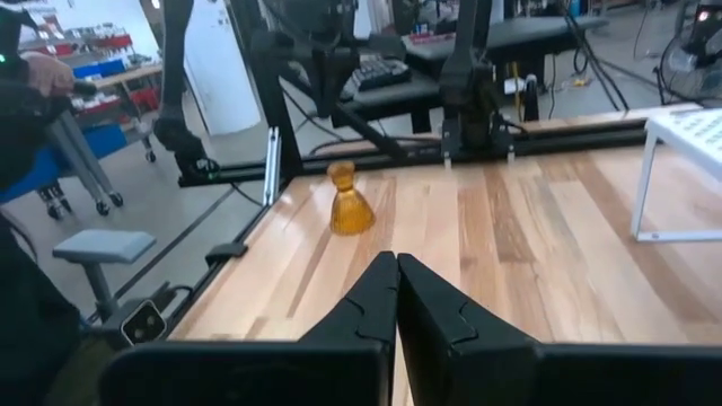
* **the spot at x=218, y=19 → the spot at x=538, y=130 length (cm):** 382.6
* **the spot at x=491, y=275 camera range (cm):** 39.5
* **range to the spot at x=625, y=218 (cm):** 43.7
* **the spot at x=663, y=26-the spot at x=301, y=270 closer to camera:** spot at x=301, y=270
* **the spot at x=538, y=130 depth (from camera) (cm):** 67.3
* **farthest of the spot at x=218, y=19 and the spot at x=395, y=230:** spot at x=218, y=19
